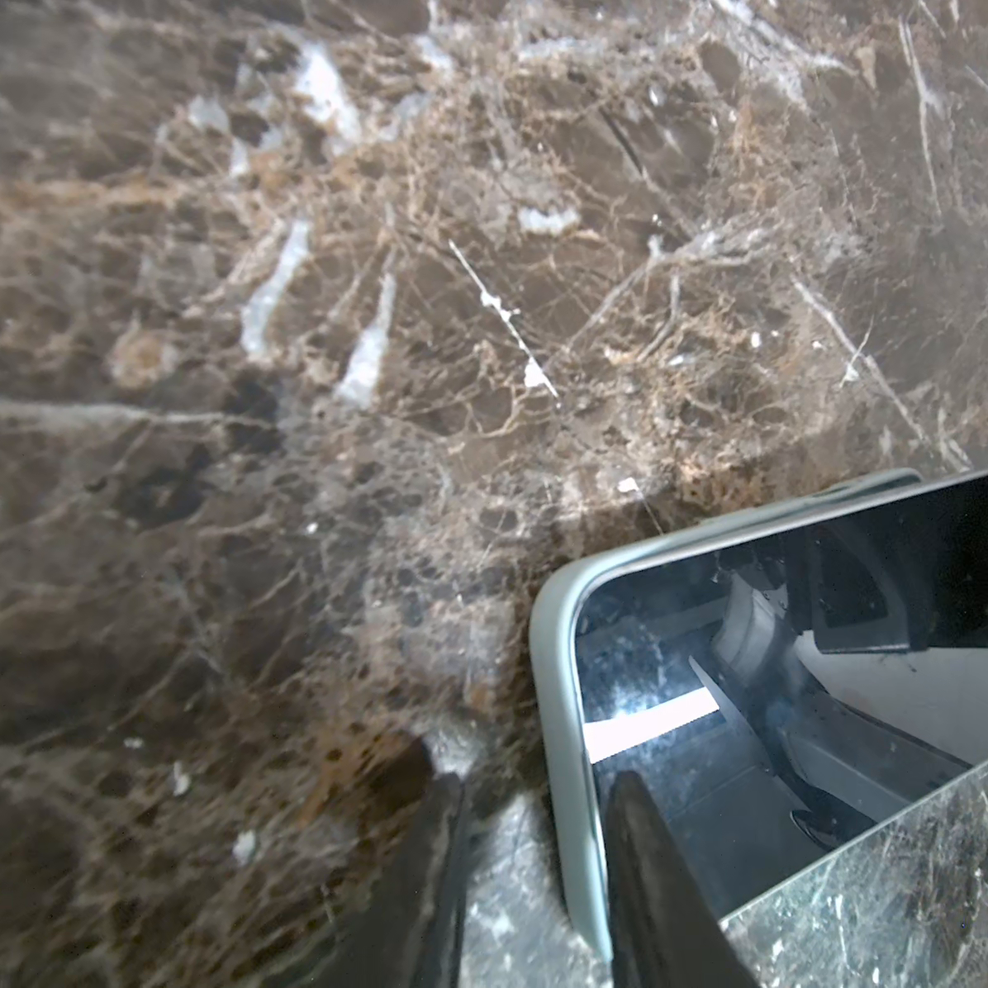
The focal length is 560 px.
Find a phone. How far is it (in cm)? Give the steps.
Location: (768, 659)
Endpoints: (736, 513), (839, 847)
Size in the image = sqrt((839 - 736)^2 + (847 - 513)^2) = 350 px
Actual size: about 7.5 cm
Depth = focal length * actual size / size in the image = 560 * 7.5 / 350 = 12.0 cm
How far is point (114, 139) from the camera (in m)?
0.08
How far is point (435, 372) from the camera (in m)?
0.10
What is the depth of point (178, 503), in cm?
8.1
